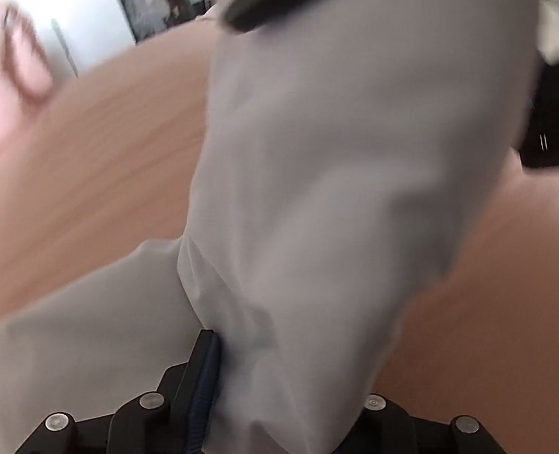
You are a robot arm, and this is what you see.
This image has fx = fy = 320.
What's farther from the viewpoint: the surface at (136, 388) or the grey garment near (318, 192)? The surface at (136, 388)
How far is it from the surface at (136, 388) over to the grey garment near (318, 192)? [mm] Approx. 114 millimetres
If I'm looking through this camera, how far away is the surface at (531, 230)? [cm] Approx. 14.0 centimetres
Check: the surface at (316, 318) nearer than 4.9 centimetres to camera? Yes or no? No
